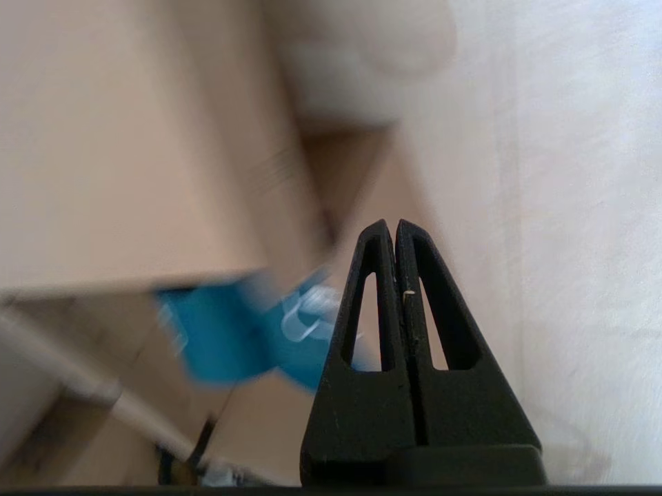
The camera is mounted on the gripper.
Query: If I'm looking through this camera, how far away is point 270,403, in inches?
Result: Roughly 20 inches from the viewpoint.
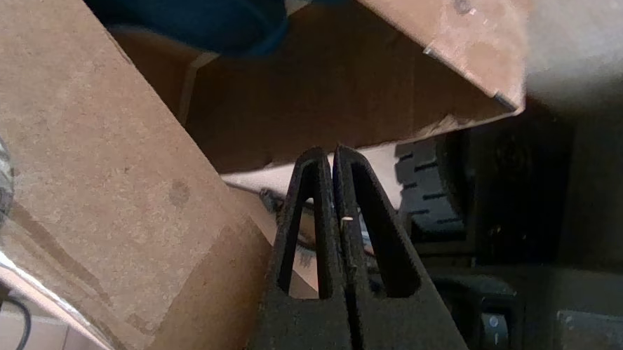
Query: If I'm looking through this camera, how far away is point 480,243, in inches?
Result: Roughly 14 inches from the viewpoint.
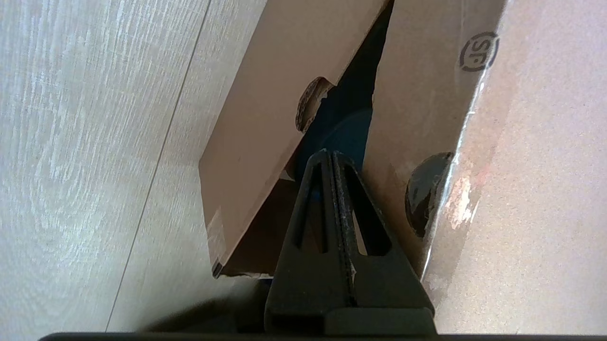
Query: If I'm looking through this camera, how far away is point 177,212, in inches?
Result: Roughly 14 inches from the viewpoint.
